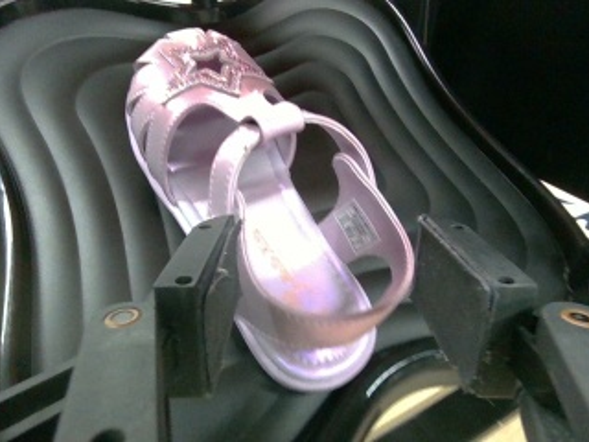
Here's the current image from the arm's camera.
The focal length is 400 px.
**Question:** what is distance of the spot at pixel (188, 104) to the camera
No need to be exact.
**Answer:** ~16 centimeters

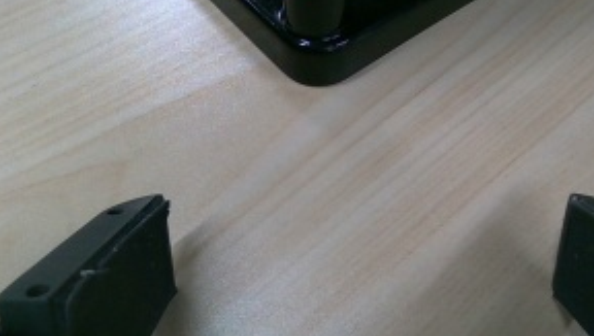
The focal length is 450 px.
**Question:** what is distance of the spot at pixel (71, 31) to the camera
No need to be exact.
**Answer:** ~14 centimeters

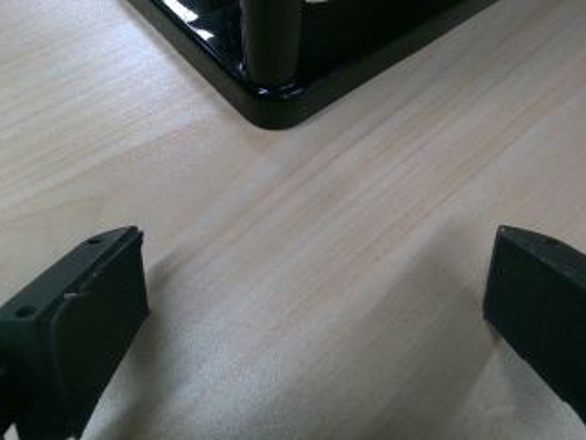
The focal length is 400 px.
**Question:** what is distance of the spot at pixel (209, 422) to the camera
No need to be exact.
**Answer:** ~9 centimeters

